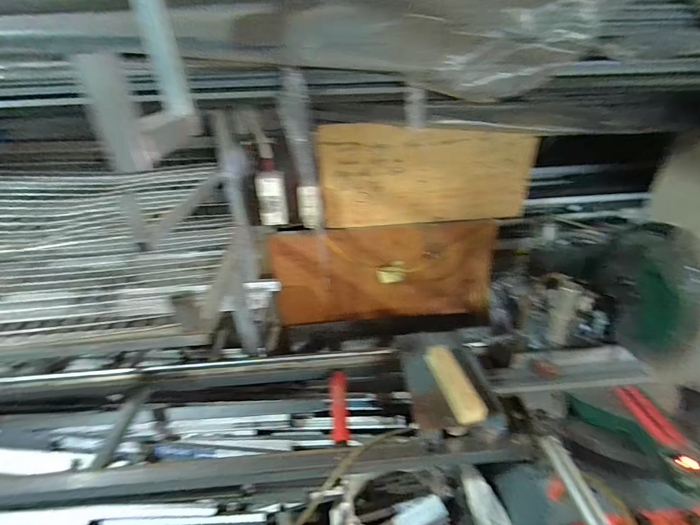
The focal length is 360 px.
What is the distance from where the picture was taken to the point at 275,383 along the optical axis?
1047mm

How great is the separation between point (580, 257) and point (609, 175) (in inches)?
16.37

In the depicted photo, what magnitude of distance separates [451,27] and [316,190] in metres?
0.54

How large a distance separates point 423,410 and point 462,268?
1.933 ft

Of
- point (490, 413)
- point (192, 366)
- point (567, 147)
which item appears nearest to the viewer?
point (490, 413)

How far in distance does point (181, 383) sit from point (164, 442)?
0.538 ft

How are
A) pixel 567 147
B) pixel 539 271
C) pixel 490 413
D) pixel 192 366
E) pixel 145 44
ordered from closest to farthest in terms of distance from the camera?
pixel 145 44, pixel 490 413, pixel 192 366, pixel 539 271, pixel 567 147

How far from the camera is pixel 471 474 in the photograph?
1.02 meters

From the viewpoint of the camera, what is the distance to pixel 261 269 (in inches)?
46.62

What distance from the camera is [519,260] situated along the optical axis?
1.24 metres

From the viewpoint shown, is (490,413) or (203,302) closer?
(203,302)

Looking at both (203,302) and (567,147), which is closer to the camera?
(203,302)

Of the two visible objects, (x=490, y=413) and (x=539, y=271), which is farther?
(x=539, y=271)

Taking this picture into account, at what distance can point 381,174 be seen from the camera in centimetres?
104.7

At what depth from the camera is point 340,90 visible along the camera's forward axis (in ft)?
2.30

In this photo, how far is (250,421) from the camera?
1.02 m

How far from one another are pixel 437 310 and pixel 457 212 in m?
0.45

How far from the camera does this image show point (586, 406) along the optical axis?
89.6 cm

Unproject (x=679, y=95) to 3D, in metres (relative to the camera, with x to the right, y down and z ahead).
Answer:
(0.932, -0.472, 1.007)

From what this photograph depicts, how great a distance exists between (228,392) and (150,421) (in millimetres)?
220

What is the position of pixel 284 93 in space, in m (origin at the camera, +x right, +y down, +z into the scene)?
(-0.122, -0.317, 0.669)

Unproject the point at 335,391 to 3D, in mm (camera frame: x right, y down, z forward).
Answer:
(-40, 352, 973)

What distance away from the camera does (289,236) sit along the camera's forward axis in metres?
1.15
